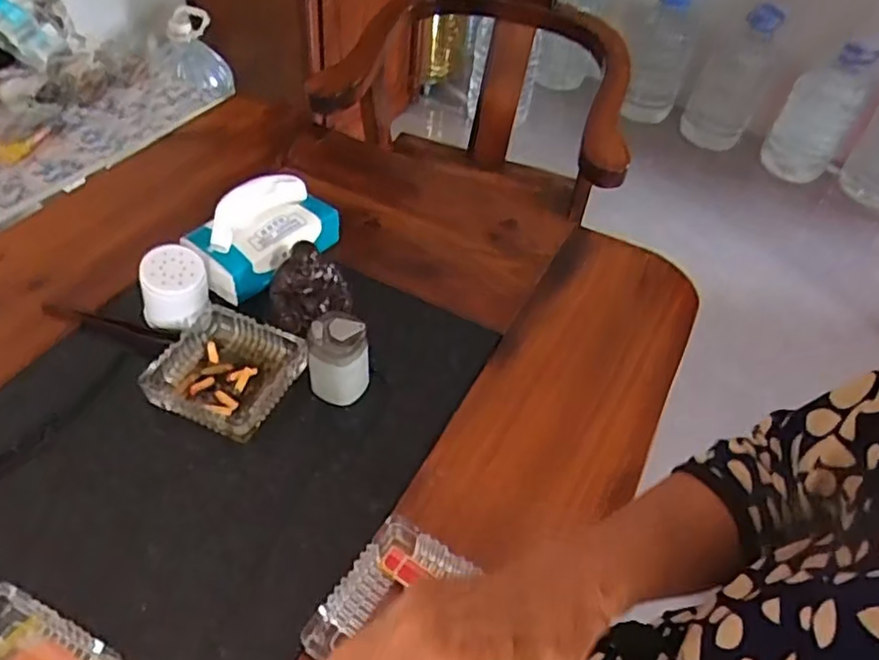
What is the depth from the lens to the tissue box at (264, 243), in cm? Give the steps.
Opposite edges: (209, 288), (336, 209)
Actual size parallel to the image plane ~ 17.4 cm
Apparent size = sqrt((336 - 209)**2 + (288 - 209)**2) = 150 px
Focal length ~ 640 px
Distance = focal length * actual size / apparent size = 640 * 17.4 / 150 = 74.2 cm
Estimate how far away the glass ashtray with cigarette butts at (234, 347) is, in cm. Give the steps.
Opposite edges: (138, 382), (306, 346)
Actual size parallel to the image plane ~ 17.4 cm
Apparent size = sqrt((306 - 138)**2 + (382 - 346)**2) = 172 px
Distance = focal length * actual size / apparent size = 640 * 17.4 / 172 = 64.7 cm
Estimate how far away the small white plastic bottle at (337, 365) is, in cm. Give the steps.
Opposite edges: (336, 312), (341, 407)
Actual size parallel to the image plane ~ 9.5 cm
Apparent size = sqrt((341 - 336)**2 + (407 - 312)**2) = 95 px
Distance = focal length * actual size / apparent size = 640 * 9.5 / 95 = 64.0 cm
